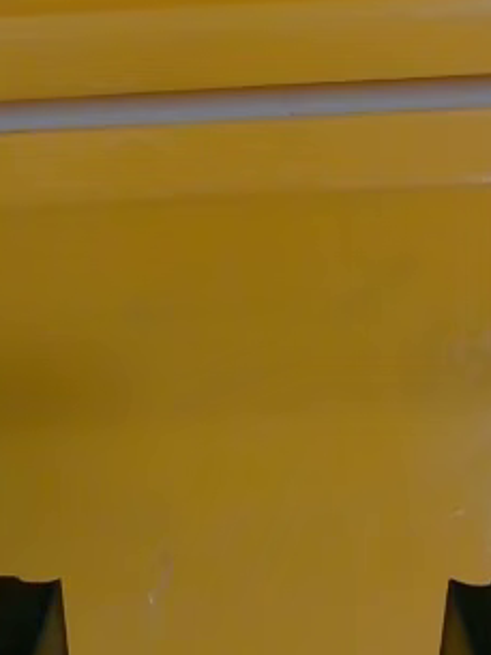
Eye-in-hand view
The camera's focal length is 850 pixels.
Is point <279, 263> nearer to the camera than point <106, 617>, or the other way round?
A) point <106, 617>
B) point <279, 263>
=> B) point <279, 263>
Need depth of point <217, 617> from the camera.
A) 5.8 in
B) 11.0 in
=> B) 11.0 in
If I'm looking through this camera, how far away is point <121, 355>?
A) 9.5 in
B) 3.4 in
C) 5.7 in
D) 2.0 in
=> A) 9.5 in
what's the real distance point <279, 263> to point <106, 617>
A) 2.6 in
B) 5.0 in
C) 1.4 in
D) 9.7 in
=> B) 5.0 in
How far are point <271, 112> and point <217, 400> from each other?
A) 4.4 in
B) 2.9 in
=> A) 4.4 in
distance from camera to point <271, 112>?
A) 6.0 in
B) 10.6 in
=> A) 6.0 in
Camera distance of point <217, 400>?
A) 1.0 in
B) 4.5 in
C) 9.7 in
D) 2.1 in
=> C) 9.7 in
